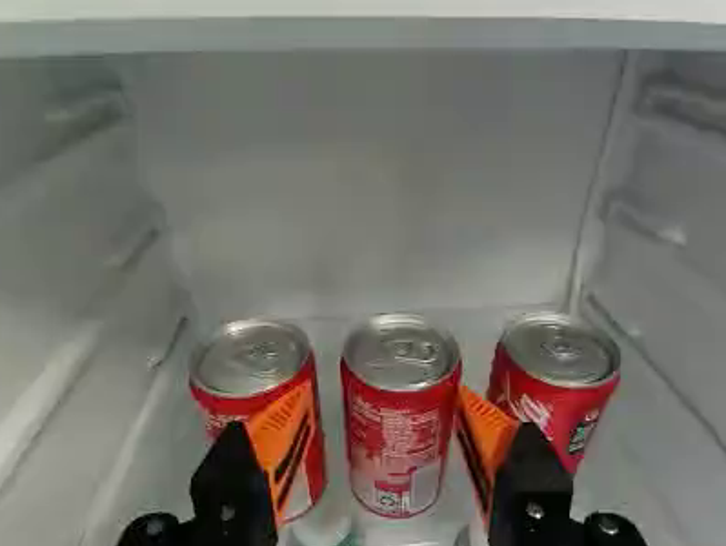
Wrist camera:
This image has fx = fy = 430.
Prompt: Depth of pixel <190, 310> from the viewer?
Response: about 40.2 centimeters

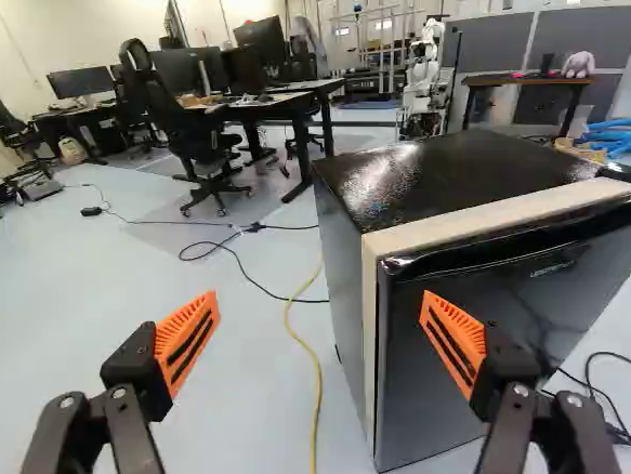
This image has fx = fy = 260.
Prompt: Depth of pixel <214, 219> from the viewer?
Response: about 217.6 centimeters

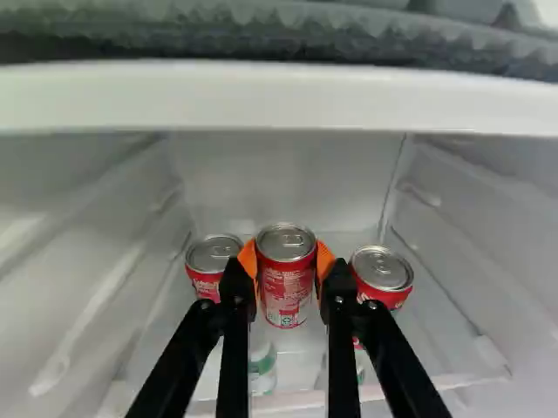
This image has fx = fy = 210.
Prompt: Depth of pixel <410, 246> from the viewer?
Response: about 35.5 centimeters

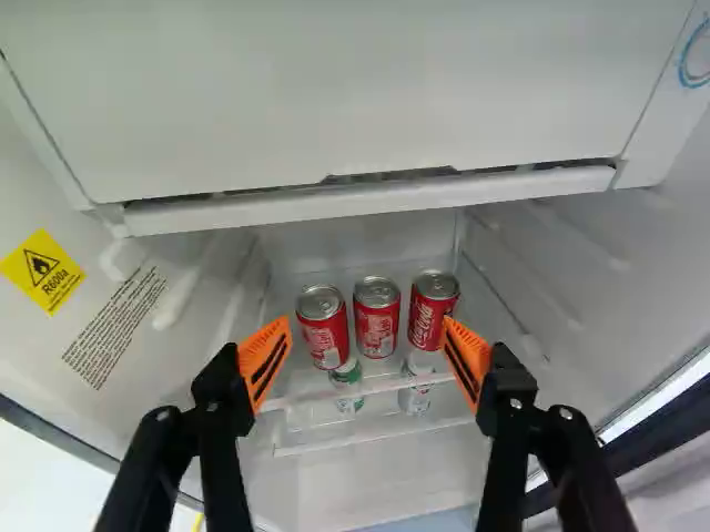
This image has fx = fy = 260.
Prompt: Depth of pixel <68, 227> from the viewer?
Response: about 13.7 centimeters

